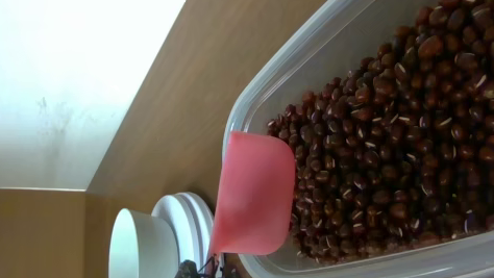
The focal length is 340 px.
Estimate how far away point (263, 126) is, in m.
0.210
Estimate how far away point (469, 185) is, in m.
0.123
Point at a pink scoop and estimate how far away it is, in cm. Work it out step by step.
Location: (256, 185)
Edges: (246, 253), (264, 136)
Apparent size = √((264 − 246)² + (253 − 136)²) = 118 px
True size ≈ 4.0 cm
Distance from the camera = focal length × true size / apparent size = 340 × 4.0 / 118 = 11.5 cm
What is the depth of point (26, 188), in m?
1.111
